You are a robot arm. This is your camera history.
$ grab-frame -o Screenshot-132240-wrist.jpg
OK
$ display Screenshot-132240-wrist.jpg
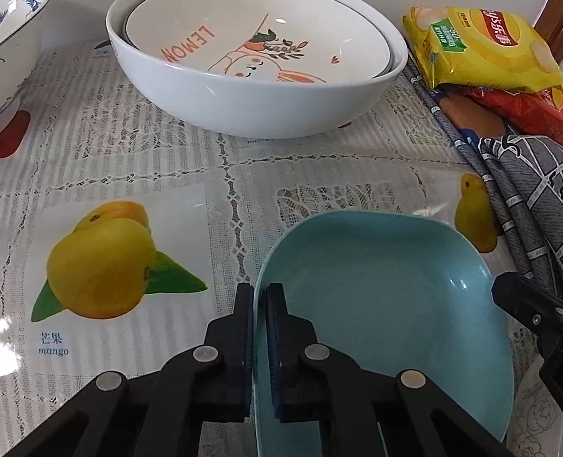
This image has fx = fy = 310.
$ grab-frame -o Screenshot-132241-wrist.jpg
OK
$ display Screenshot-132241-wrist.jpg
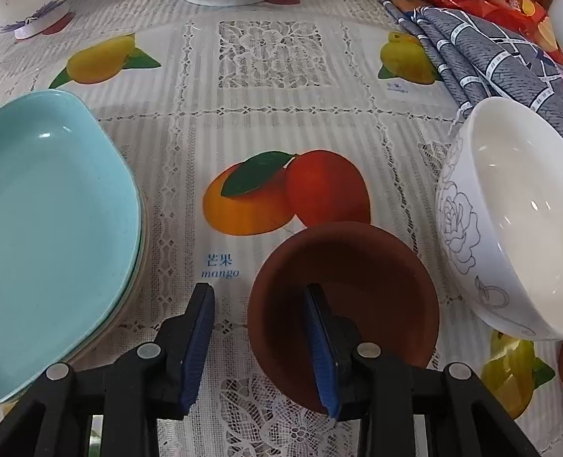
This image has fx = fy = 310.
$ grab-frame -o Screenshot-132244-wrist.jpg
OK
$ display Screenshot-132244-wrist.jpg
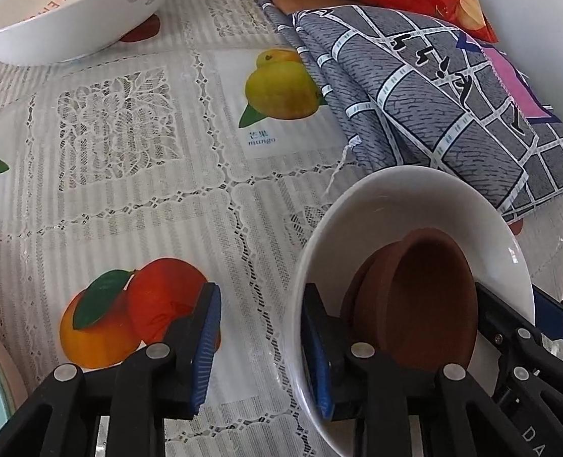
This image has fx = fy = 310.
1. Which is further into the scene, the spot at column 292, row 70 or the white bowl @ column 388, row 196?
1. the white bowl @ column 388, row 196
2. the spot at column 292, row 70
2.
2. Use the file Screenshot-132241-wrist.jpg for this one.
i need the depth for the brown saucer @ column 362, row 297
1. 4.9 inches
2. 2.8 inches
1.
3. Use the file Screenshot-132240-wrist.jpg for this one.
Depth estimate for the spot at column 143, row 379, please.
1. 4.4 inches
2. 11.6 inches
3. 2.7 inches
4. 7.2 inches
3.
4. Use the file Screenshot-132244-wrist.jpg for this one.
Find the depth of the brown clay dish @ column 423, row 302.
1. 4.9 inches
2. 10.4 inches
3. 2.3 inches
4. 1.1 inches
1.
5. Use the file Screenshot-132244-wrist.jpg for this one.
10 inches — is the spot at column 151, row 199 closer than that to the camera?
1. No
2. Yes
2.
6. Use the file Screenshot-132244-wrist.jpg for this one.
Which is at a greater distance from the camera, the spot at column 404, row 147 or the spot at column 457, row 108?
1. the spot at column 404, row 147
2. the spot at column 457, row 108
1.
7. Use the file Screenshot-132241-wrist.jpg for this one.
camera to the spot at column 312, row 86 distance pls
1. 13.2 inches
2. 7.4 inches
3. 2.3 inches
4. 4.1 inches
2.
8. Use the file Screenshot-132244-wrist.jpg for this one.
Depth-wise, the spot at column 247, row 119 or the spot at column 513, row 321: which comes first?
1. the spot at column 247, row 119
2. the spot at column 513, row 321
2.
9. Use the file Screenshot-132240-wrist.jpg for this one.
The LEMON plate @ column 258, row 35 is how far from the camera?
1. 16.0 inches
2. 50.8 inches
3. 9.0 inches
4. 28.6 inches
3.
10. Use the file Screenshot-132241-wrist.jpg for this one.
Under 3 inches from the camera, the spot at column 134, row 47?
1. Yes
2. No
2.
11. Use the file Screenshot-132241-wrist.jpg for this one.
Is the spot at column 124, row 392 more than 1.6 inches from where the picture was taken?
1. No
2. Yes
2.
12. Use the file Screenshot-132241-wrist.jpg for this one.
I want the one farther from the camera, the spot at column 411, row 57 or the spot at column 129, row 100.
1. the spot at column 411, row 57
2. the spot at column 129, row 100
1.
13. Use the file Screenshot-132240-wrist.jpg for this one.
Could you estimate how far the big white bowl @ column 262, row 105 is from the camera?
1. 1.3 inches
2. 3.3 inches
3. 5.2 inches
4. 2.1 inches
3.
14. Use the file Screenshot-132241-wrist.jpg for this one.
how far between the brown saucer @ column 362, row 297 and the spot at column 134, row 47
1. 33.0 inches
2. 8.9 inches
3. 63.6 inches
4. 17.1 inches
2.
